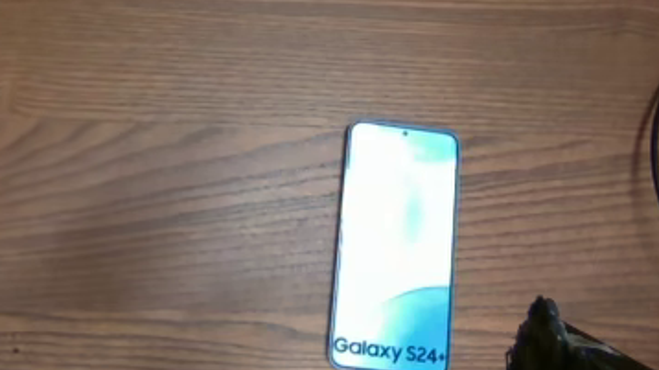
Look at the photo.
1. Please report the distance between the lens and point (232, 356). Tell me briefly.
The z-distance from the camera to point (232, 356) is 37.6 cm.
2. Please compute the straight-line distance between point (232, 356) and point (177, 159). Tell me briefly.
Measured in 3D, the distance from point (232, 356) to point (177, 159) is 12.9 cm.
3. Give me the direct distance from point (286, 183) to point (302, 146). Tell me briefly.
The actual distance between point (286, 183) and point (302, 146) is close to 2.8 cm.
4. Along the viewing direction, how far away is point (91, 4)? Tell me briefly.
Point (91, 4) is at a depth of 38.4 cm.
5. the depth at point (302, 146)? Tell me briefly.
From where the picture was taken, point (302, 146) is about 40.3 cm away.
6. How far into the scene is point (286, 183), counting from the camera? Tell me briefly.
The estimated depth of point (286, 183) from the camera is 39.8 cm.
